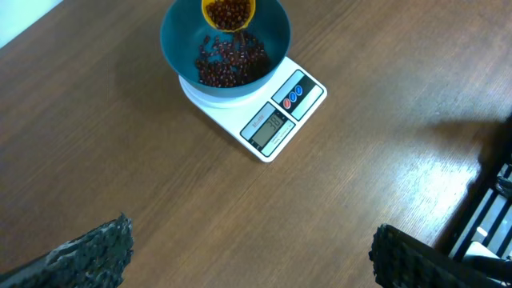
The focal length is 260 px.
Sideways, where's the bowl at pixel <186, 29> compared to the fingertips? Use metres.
From here, 0.102 m to the left.
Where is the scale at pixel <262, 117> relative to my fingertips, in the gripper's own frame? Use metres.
Using the gripper's own axes, the move from the fingertips to the scale at pixel <262, 117> is 0.008 m to the right, 0.063 m down and 0.298 m forward.
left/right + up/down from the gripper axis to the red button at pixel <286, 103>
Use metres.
Go 0.046 m to the right and 0.046 m down.
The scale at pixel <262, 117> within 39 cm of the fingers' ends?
yep
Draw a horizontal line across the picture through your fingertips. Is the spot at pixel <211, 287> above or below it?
The spot at pixel <211, 287> appears below the fingertips in the picture.
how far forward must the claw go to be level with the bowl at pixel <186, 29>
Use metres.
Estimated 0.340 m.
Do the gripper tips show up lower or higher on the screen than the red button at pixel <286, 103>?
The gripper tips are lower in the picture.
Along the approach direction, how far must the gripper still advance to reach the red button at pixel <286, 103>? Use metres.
0.314 m from the fingertips.
